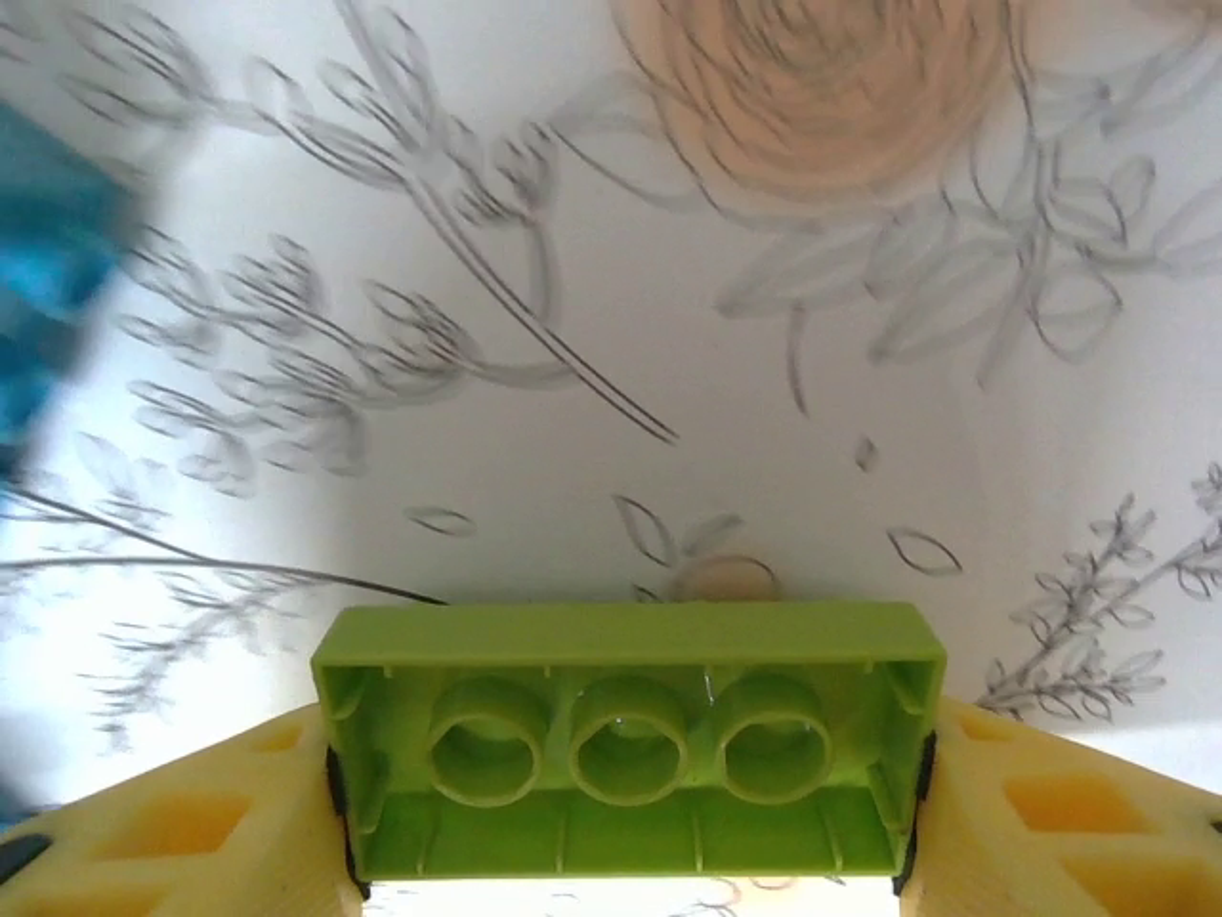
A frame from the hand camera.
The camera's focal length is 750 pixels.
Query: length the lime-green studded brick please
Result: Approx. 6.4 centimetres.
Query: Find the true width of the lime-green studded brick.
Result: Approx. 3.1 centimetres.
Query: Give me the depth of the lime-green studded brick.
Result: Approx. 8.4 centimetres.
